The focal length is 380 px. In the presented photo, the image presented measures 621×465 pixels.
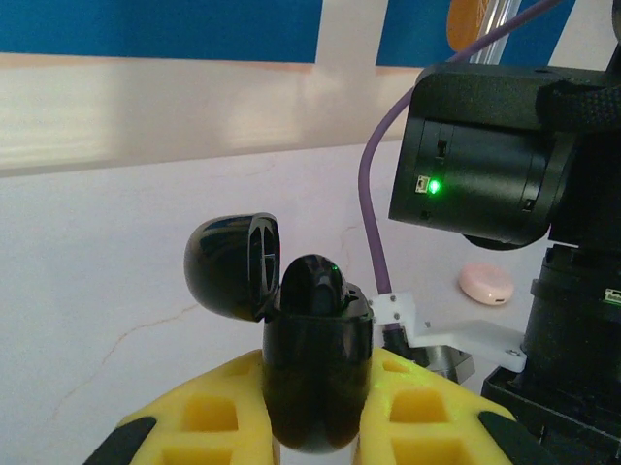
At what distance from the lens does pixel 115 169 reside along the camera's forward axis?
488 millimetres

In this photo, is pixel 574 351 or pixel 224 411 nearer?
pixel 224 411

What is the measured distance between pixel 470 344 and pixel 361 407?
0.125 m

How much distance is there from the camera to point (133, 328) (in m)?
0.279

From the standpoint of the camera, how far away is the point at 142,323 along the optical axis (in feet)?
0.932

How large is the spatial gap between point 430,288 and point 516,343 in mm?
189

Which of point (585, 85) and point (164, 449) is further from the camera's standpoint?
point (585, 85)

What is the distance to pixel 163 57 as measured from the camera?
0.483 m

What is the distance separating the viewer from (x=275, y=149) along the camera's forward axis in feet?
2.099

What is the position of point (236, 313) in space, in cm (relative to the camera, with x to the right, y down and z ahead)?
(-1.4, 1.5, 7.0)

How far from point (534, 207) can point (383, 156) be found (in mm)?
521

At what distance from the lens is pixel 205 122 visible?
0.554m

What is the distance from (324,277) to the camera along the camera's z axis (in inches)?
2.73

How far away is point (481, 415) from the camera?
61mm

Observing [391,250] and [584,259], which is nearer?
[584,259]

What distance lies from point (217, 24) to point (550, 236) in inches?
19.23

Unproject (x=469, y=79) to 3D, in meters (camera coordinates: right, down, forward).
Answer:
(0.057, -0.054, 0.136)

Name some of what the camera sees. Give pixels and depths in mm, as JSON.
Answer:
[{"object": "open charging case", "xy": [316, 378], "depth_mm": 64}]
